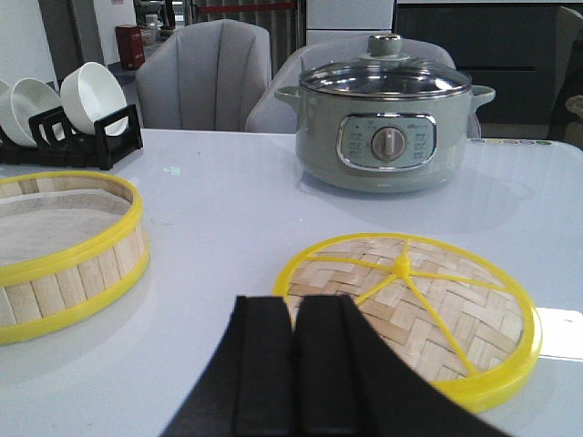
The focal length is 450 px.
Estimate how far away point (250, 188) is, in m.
0.648
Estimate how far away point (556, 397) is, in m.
0.314
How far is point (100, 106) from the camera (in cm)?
75.9
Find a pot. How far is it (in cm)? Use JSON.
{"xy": [386, 126], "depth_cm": 54.3}
